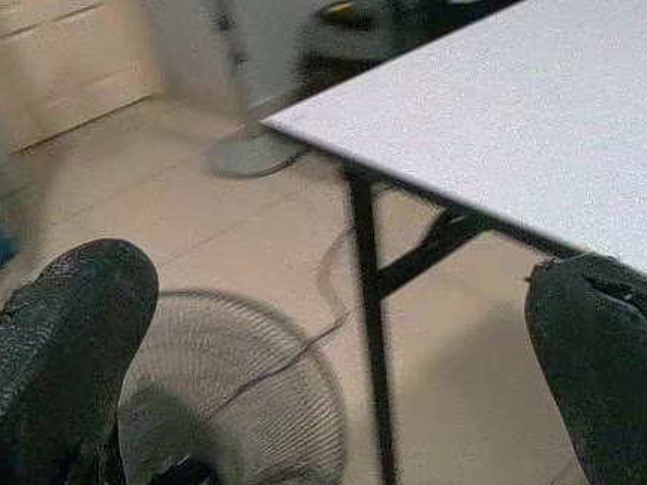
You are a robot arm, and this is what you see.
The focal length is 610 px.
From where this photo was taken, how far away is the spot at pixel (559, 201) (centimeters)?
The camera is 40.7 centimeters from the spot at pixel (559, 201).
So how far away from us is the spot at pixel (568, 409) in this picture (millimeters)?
Estimated at 93 millimeters.
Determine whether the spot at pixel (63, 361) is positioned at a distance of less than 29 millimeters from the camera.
No
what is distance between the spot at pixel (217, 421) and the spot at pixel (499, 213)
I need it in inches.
Around 18.0 inches, point to point.
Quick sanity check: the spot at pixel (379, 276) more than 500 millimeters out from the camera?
Yes
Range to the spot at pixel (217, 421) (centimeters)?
Close to 71.9 centimeters.
